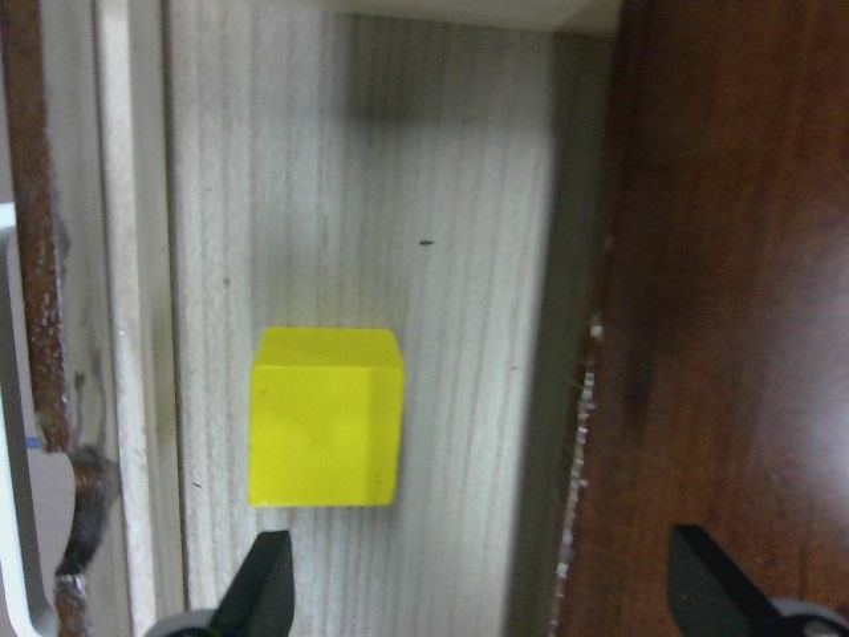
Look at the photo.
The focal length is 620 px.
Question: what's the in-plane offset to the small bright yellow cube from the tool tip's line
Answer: left by 4.5 centimetres; up by 3.3 centimetres

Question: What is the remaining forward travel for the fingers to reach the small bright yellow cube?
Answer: 3.8 centimetres

